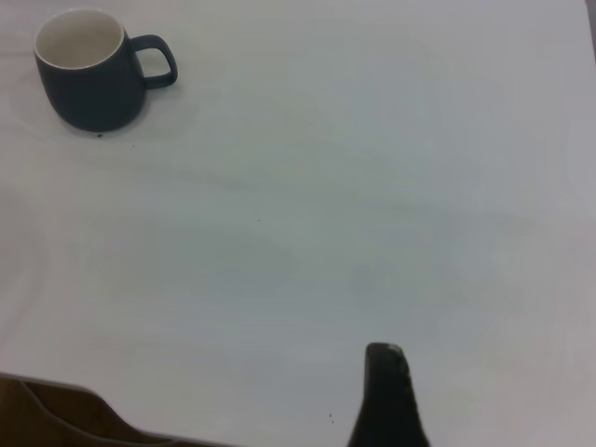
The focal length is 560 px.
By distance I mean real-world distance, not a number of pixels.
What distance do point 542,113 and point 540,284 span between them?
200mm

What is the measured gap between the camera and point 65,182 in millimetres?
552

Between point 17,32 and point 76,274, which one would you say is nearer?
point 76,274

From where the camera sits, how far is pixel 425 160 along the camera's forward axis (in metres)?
0.575

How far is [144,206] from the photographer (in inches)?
21.34

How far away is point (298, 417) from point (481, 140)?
33.6 centimetres

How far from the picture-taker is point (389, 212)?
1.789 feet

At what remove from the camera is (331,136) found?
58.6 cm

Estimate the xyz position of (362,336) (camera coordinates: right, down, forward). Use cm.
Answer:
(6.0, 9.3, 48.7)

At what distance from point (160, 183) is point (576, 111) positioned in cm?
44.2

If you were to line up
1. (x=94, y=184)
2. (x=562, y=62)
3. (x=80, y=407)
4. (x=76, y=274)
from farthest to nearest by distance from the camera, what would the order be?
(x=562, y=62), (x=94, y=184), (x=76, y=274), (x=80, y=407)

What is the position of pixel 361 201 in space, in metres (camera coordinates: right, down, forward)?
(0.067, -0.026, 0.551)

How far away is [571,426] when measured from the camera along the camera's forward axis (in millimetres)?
457

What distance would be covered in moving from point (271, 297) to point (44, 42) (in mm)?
307

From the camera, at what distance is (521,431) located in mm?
454

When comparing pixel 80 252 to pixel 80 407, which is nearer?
pixel 80 407

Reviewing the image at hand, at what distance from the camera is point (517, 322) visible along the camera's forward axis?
0.497 metres

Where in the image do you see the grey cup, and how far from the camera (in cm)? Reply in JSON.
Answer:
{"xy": [88, 79], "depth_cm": 51.1}
